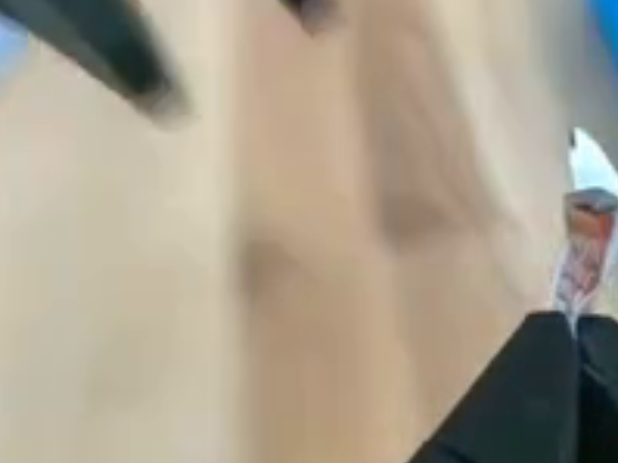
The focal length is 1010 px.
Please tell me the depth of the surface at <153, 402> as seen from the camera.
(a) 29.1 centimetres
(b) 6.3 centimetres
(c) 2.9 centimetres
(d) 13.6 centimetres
(a) 29.1 centimetres
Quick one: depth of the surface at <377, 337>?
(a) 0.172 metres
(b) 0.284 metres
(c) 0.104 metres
(b) 0.284 metres
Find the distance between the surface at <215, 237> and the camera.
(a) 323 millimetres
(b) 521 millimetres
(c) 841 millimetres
(a) 323 millimetres
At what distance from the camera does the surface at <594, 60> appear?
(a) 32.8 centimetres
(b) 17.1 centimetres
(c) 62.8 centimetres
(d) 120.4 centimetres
(a) 32.8 centimetres
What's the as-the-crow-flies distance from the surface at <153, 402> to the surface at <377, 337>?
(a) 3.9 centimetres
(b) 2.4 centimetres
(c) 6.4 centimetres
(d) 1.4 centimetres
(c) 6.4 centimetres
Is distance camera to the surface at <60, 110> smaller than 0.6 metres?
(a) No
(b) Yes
(b) Yes
